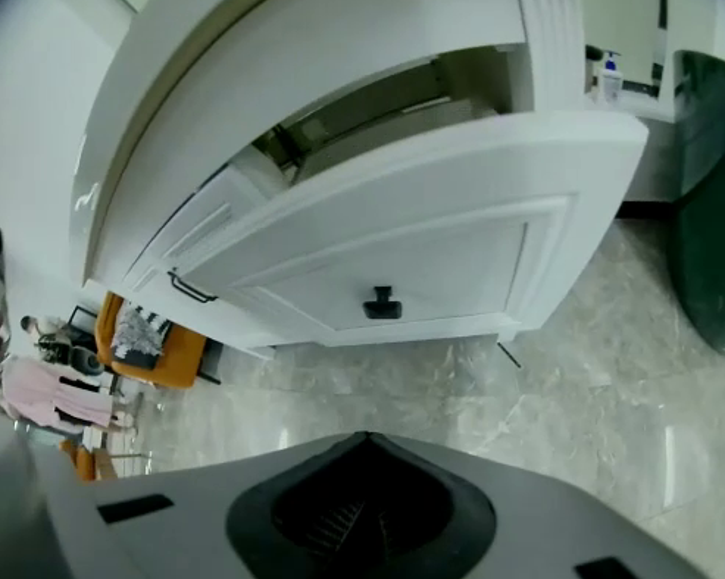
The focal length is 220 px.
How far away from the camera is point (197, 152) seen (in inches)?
7.50

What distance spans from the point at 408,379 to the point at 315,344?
0.402 m

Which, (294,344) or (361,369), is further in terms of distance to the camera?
(294,344)

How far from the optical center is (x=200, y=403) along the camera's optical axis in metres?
1.065

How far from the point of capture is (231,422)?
884mm

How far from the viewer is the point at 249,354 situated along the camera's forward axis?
1.018m

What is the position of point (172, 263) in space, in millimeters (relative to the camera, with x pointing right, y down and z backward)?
(-364, -61, -361)

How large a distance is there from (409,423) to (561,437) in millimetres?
431

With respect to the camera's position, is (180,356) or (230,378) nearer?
(180,356)

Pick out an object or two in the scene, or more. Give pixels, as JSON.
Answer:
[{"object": "small black knob", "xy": [381, 304]}]

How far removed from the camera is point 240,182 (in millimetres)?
230

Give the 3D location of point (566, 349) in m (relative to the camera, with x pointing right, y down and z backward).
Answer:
(0.574, 0.147, -0.467)

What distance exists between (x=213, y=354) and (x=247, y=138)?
4.512 feet

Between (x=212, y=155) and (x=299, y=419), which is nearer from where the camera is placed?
(x=212, y=155)

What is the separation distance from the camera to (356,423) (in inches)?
25.04

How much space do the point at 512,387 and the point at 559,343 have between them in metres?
0.191

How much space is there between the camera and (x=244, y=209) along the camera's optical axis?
26.3cm

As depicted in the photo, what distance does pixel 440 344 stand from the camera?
0.643 m
